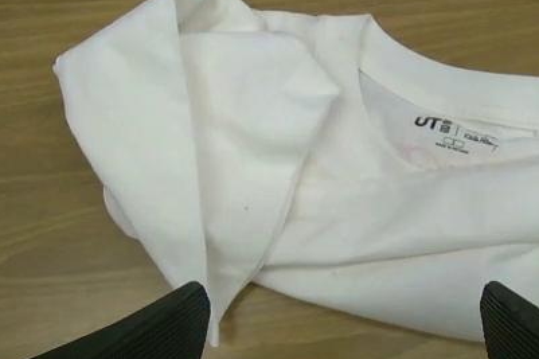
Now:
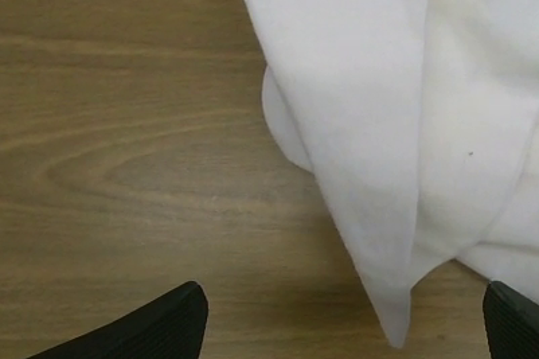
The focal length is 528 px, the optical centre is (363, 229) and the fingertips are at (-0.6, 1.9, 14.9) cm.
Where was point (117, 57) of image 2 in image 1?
out of view
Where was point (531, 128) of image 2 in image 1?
[290, 186]
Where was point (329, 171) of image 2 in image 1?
[146, 232]
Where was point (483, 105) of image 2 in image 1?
[257, 177]
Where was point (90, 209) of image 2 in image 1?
out of view
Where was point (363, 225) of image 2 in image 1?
[175, 265]
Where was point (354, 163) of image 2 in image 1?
[161, 225]
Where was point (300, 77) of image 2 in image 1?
[117, 175]
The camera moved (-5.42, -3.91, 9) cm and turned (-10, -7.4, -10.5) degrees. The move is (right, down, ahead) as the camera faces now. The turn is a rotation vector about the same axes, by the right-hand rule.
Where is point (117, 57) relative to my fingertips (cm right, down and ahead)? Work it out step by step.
In image 1: out of view, so can't triangulate
Depth by eye: about 20.4 cm
Right of the camera = (x - centre x) * depth / focal length = (117 - 363) * 20.4 / 528 = -9.5 cm
Down from the camera = (y - centre y) * depth / focal length = (57 - 229) * 20.4 / 528 = -6.6 cm
From the fingertips = (right, down, depth) - fingertips = (-9.5, -6.6, 20.4) - (-0.6, 1.9, 14.9) = (-8.9, -8.5, 5.5) cm
Between the fingers? no
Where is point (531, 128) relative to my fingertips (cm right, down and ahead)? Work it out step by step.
In image 1: (290, 186)
Lens distortion: small
With the camera's turn undone = (290, 186) rotated by (10, 7.4, 10.5) degrees = (375, 85)
Disparity in x = 375 - 531 = -156 px
Pixels from centre = 375 - 363 = 12 px
Depth = (focal length * move right - pixels from centre * move ahead) / disparity = (528 * (-5.42) - 12 * 9) / (-156) = (-2861.76 - 108) / (-156) = -2969.76 / (-156) = 19.0 cm
Right of the camera = (x - centre x) * depth / focal length = (531 - 363) * 19.0 / 528 = 6.0 cm
Down from the camera = (y - centre y) * depth / focal length = (128 - 229) * 19.0 / 528 = -3.6 cm
From the fingertips = (right, down, depth) - fingertips = (6.0, -3.6, 19.0) - (-0.6, 1.9, 14.9) = (6.6, -5.5, 4.1) cm
Between the fingers? no
